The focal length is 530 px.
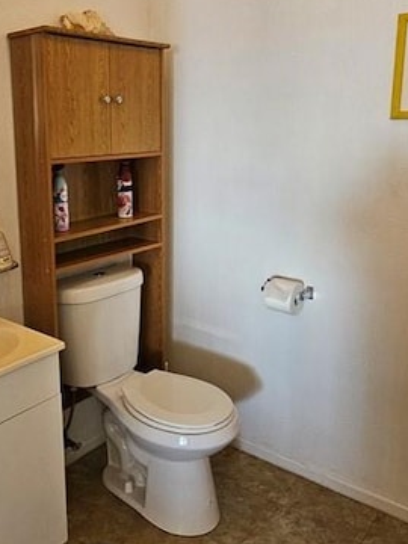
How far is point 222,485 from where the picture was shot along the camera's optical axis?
2.24m

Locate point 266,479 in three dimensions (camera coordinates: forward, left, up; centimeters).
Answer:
(230, -23, -82)

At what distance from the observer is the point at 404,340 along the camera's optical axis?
1.98 metres

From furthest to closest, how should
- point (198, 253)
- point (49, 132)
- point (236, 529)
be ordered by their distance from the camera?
1. point (198, 253)
2. point (236, 529)
3. point (49, 132)

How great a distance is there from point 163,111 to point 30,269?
2.94 ft

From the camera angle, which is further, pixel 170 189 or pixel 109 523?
pixel 170 189

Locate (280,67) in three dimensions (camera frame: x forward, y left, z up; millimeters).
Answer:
(1982, -271, 775)

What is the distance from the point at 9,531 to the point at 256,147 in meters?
1.58

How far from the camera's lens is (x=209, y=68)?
214 centimetres

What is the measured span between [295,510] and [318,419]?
34 centimetres

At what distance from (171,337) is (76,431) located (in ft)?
1.98

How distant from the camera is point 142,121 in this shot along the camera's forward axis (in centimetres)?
208

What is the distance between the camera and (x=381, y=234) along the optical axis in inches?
76.2

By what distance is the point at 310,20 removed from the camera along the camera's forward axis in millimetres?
1888

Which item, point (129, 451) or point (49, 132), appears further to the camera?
point (129, 451)

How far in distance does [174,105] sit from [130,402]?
49.7 inches

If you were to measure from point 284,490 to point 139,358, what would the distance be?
772 millimetres

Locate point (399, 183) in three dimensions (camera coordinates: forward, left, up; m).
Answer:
(1.87, -0.63, 0.31)

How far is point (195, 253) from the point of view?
7.80 ft

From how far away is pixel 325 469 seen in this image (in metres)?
2.27

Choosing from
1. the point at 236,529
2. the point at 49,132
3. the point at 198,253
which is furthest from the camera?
the point at 198,253

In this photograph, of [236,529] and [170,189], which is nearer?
[236,529]

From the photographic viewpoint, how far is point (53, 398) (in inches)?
62.9
